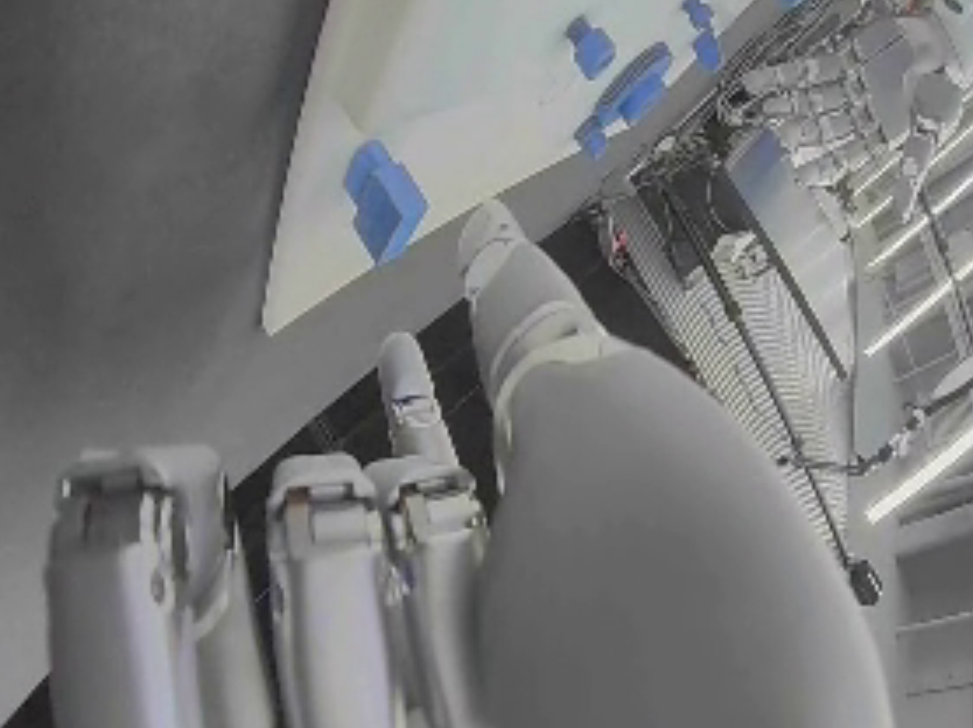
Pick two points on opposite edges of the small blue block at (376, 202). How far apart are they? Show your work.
Real size ≈ 2.1 cm
Edges: (355, 216), (415, 180)
Apparent size = sqrt((415 - 355)^2 + (216 - 180)^2) = 70 px
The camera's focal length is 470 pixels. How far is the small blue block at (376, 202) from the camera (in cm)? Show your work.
Distance = focal length * real size / apparent size = 470 * 2.1 / 70 = 14.1 cm
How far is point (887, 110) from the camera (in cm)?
30.8
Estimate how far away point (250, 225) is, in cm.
12.7
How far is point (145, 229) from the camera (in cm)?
8.9
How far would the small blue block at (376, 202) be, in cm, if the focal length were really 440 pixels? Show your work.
Distance = focal length * real size / apparent size = 440 * 2.1 / 70 = 13.2 cm
